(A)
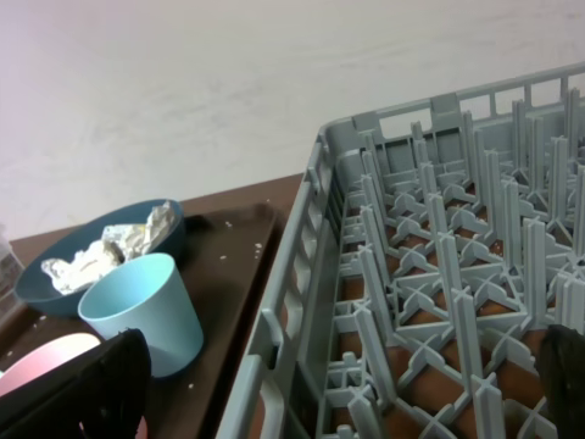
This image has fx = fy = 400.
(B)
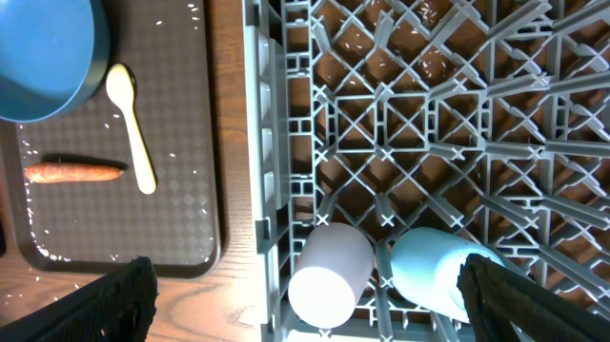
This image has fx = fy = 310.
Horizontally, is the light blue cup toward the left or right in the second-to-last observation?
left

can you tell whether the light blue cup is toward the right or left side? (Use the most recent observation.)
right

